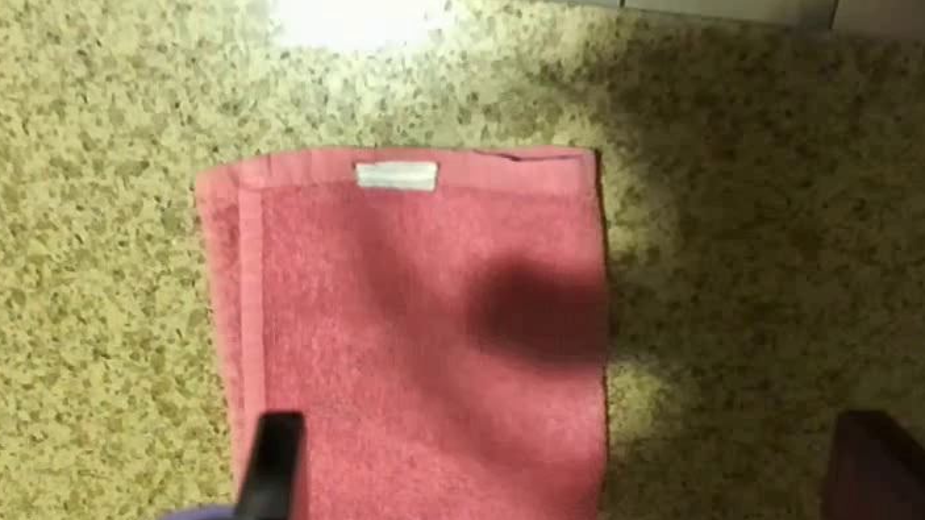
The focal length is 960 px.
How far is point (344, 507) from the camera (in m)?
0.403
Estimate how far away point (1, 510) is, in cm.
42.5
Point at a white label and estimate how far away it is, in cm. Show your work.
Pixel: (396, 174)
Endpoints: (355, 176), (436, 176)
Span in pixels = 436 - 355 = 81 px
Real span ~ 2.9 cm
Depth = focal length * real span / span in pixels = 960 * 2.9 / 81 = 34.4 cm
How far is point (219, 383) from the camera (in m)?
0.393
